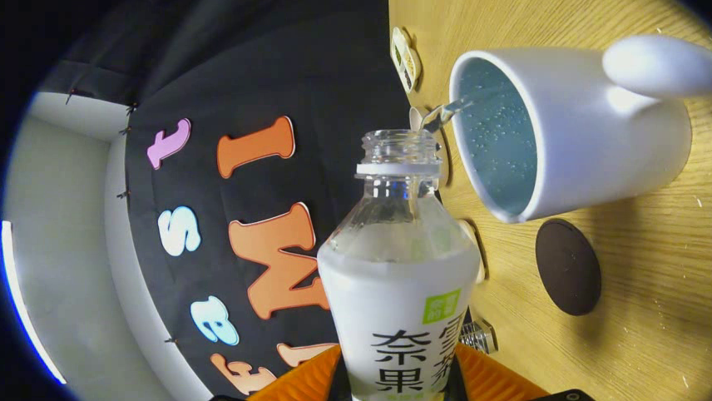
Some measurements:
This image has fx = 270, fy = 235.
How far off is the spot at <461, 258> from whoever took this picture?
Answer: 0.080m
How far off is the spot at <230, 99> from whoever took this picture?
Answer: 0.817m
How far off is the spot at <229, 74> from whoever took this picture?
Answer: 0.833m
